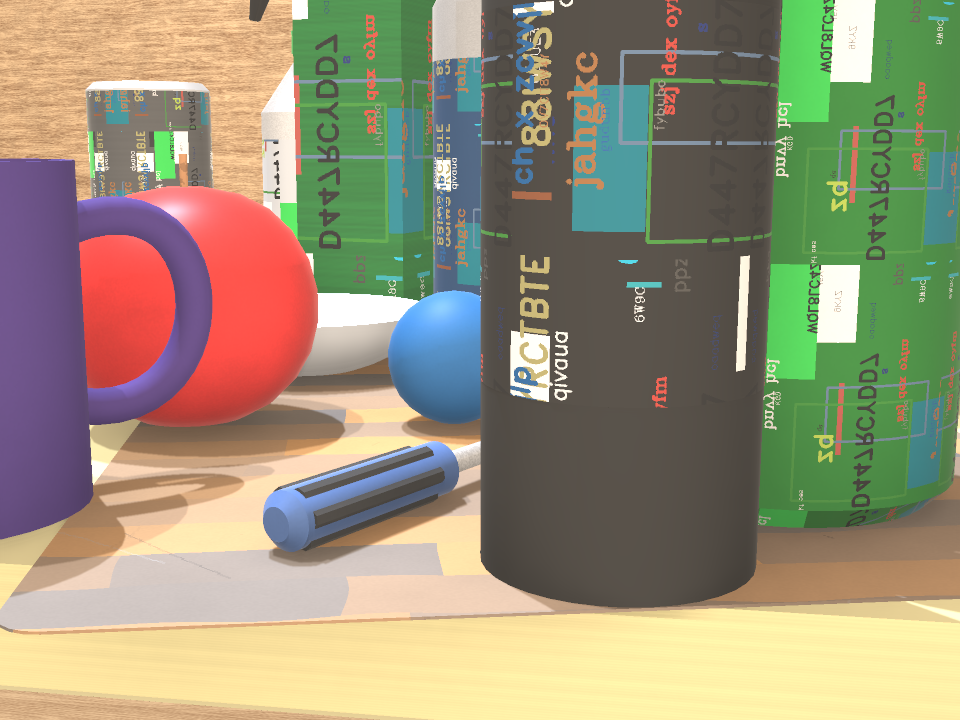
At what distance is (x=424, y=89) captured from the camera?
602 mm

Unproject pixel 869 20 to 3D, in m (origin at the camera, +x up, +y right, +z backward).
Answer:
(0.073, 0.084, -0.260)

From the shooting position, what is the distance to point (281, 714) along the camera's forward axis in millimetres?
2031

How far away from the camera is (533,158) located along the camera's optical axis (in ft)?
0.751

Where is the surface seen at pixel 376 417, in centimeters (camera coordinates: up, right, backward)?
(-1.9, -3.4, -40.0)

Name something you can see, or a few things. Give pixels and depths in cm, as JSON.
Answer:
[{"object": "ball", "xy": [439, 357], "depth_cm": 36.9}, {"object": "screwdriver", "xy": [363, 494], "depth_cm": 27.7}]

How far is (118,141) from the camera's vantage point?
2.096 ft

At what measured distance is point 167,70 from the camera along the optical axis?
3.525 m

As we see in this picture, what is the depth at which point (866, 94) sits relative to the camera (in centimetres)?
26.3

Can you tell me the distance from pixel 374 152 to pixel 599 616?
15.30 inches

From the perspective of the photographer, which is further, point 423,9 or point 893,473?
point 423,9

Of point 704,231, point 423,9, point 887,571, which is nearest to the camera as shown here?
point 704,231

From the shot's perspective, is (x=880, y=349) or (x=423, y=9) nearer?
(x=880, y=349)

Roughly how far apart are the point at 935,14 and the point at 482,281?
116 mm

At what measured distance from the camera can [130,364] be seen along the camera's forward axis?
351 millimetres

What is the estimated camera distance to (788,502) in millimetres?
279

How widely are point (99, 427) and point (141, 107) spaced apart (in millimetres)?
296

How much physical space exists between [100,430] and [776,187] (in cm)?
22.8
